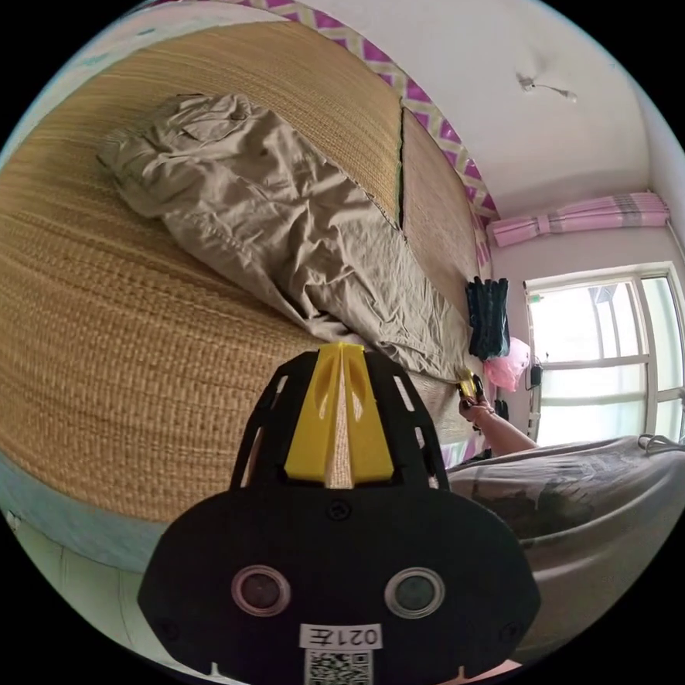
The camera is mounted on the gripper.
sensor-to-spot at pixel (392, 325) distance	0.448 m
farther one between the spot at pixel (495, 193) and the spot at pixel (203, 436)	the spot at pixel (495, 193)
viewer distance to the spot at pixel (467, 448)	0.797 m
